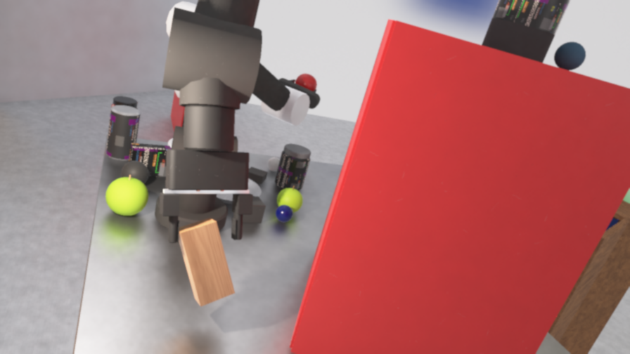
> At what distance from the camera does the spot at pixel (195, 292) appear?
Roughly 65.5 cm
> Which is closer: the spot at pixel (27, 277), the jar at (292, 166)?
The jar at (292, 166)
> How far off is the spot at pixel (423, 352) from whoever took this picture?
Roughly 64.3 cm
